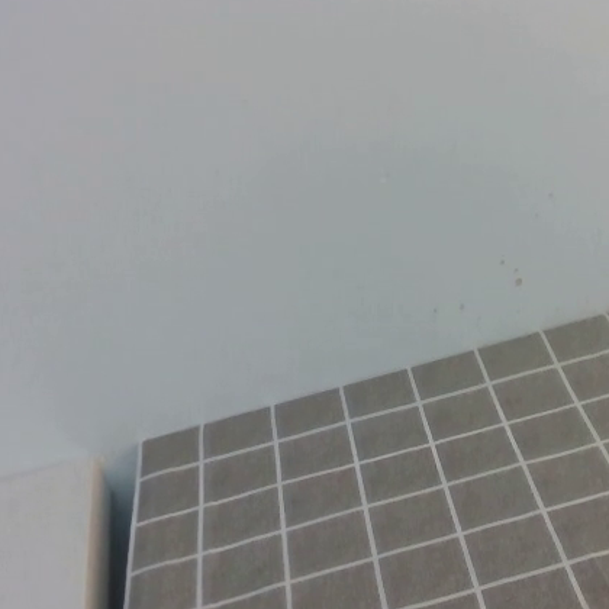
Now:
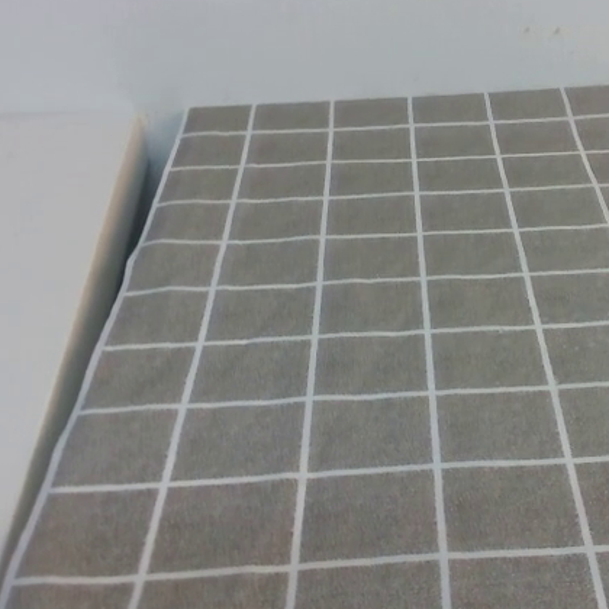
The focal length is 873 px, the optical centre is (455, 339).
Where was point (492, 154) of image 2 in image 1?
[425, 441]
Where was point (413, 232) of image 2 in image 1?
[369, 557]
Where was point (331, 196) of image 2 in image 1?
[288, 527]
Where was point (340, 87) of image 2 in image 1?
[277, 393]
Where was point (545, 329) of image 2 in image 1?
out of view
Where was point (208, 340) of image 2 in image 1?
out of view
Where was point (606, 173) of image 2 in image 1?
[530, 445]
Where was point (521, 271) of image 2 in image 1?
[472, 587]
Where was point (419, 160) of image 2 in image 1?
[361, 462]
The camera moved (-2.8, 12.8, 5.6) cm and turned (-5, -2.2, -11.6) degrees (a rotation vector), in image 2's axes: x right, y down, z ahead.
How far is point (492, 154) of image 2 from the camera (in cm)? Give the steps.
Same point in image 1: (425, 441)
Lens distortion: small
Corrected for the turn = (425, 441) rotated by (5, 2.2, 11.6) degrees = (446, 360)
Shift in y = 360 - 154 = 206 px
Pixels from centre = 360 - 339 = 21 px
Depth = (focal length * move down - pixels from centre * move ahead) / shift = (873 * 12.8 - 21 * 5.6) / 206 = (11174.4 - 117.6) / 206 = 11056.8 / 206 = 53.7 cm
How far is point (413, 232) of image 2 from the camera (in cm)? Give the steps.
Same point in image 1: (369, 557)
Lens distortion: small
Corrected for the turn = (369, 557) rotated by (5, 2.2, 11.6) degrees = (370, 460)
Shift in y = 460 - 232 = 228 px
Pixels from centre = 460 - 339 = 121 px
Depth = (focal length * move down - pixels from centre * move ahead) / shift = (873 * 12.8 - 121 * 5.6) / 228 = (11174.4 - 677.6) / 228 = 10496.8 / 228 = 46.0 cm
